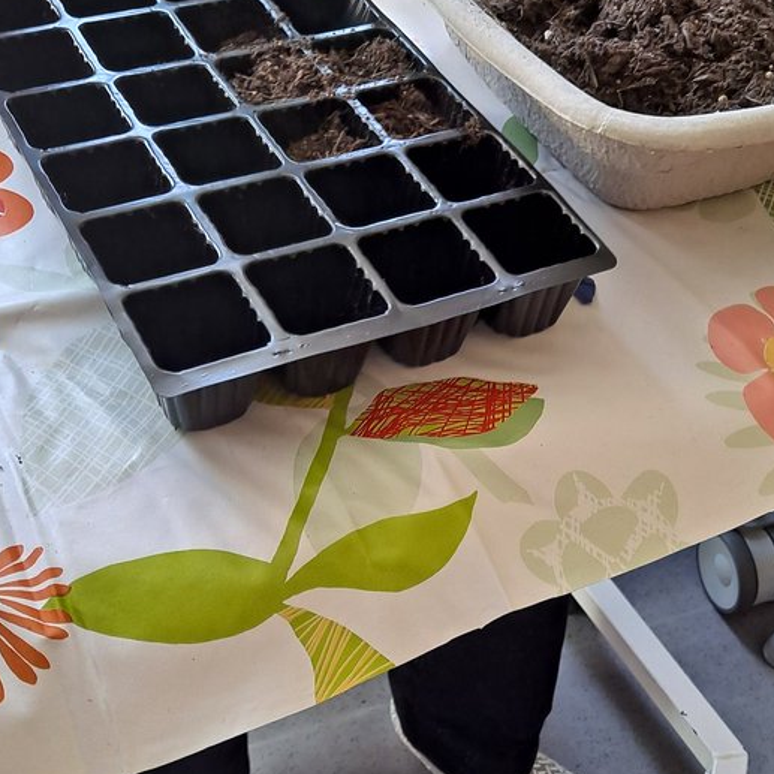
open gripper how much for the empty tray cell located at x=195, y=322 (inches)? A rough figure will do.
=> 2
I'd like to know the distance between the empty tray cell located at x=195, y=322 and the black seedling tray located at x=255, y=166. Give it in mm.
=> 107
